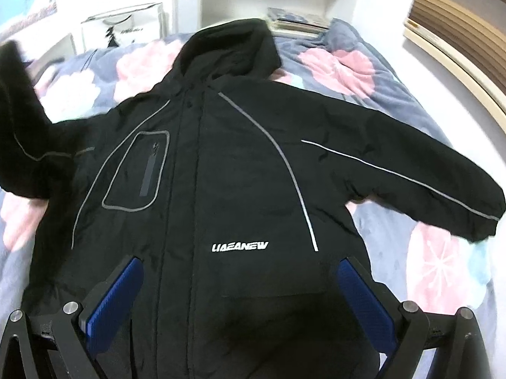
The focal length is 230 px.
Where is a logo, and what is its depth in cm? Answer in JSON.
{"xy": [240, 247], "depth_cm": 30.3}
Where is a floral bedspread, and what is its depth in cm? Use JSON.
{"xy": [432, 260], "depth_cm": 30.8}
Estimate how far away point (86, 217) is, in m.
0.312
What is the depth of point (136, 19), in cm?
63.6
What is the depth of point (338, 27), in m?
0.656
